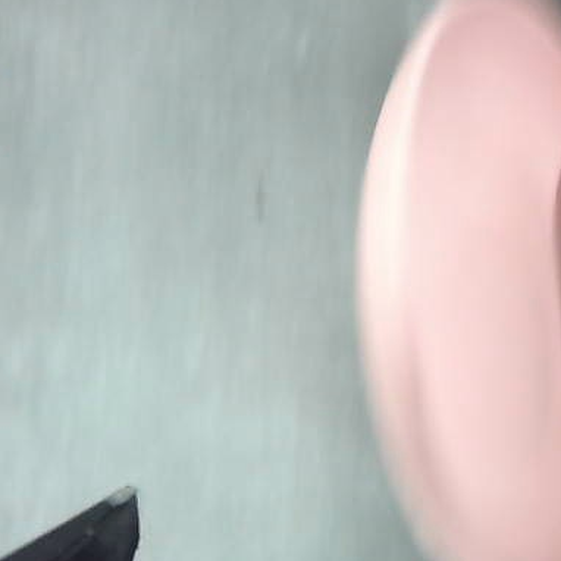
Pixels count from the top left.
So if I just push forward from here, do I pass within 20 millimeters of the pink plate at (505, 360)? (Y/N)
N
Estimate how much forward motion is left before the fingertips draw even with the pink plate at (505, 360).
110 millimeters more.
